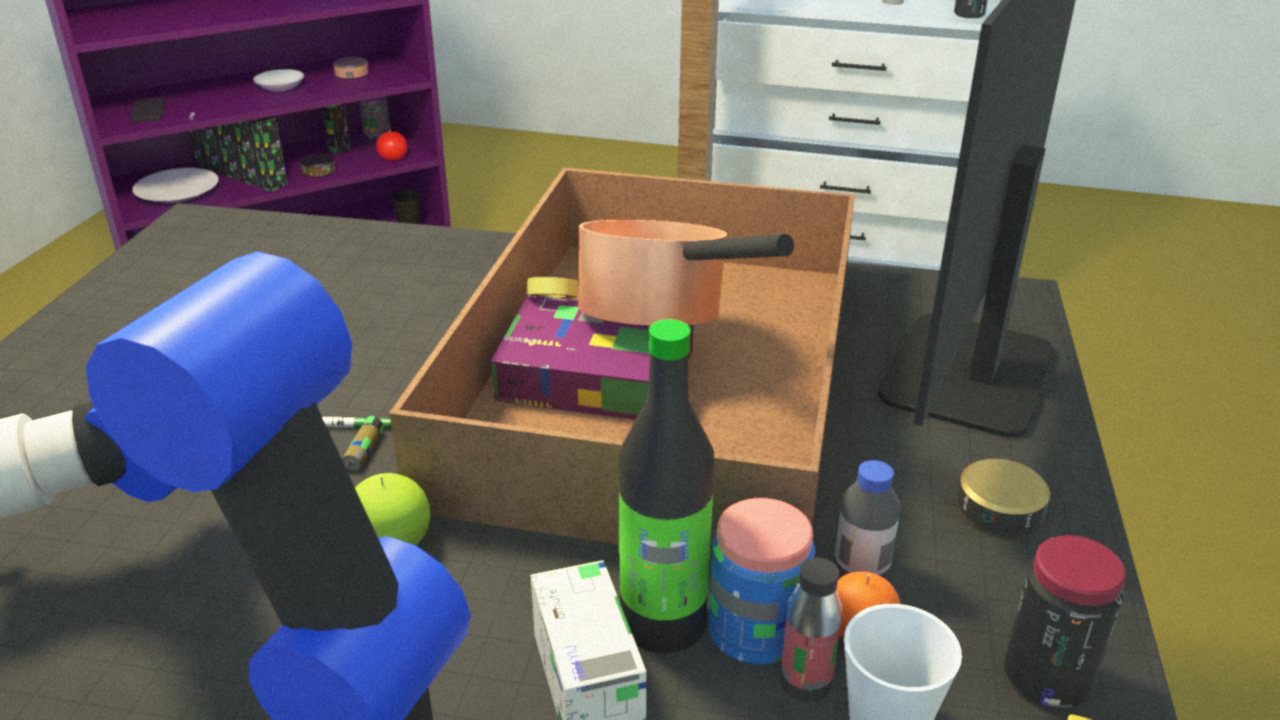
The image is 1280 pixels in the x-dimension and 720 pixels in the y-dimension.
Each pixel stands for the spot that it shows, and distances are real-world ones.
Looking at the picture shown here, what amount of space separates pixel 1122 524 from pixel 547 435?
574mm

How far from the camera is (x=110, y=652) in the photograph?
94.5 centimetres

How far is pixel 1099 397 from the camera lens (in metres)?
2.80

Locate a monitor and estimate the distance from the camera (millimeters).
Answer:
(989,236), 1136 millimeters

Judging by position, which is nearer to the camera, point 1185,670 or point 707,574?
point 707,574

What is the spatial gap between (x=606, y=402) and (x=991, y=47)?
1.853 feet

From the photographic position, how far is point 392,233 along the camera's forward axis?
1.62 meters

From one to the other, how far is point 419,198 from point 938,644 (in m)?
2.40

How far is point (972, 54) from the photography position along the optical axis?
261.9cm

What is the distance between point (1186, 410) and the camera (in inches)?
108.27

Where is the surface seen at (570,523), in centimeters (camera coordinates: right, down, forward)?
(-6.7, 15.7, 106.2)

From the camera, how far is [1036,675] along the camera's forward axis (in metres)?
0.89

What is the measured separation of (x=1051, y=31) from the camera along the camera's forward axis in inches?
46.70

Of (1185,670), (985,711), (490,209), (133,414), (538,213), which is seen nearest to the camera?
(133,414)

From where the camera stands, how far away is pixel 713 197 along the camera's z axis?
1.50 metres

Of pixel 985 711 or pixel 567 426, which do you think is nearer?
pixel 985 711

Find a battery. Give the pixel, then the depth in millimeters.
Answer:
[362, 443], 1163 millimeters

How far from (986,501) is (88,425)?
819 mm

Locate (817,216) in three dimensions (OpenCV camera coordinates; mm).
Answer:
(238, -192, 1479)
